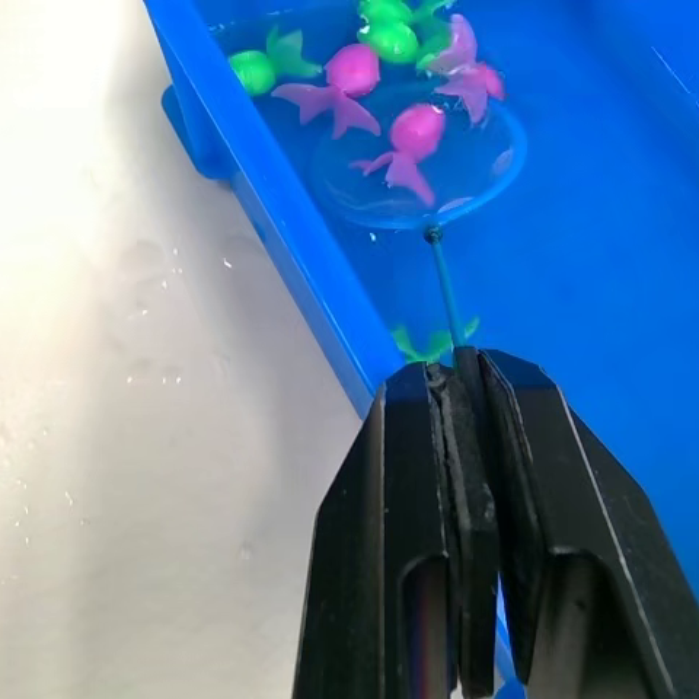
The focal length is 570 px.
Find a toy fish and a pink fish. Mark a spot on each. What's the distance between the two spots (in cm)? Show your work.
Toy fish: at (259, 69), depth ≈ 19.6 cm
Pink fish: at (353, 73), depth ≈ 19.7 cm
Offset in the image plane ≈ 3.2 cm
Depth offset = 19.7 - 19.6 = 0.1 cm
Distance = sqrt(offset in the image plane^2 + depth offset^2) = sqrt(3.2^2 + 0.1^2) = 3.2 cm
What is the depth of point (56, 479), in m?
0.178
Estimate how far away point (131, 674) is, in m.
0.162
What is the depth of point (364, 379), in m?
0.106
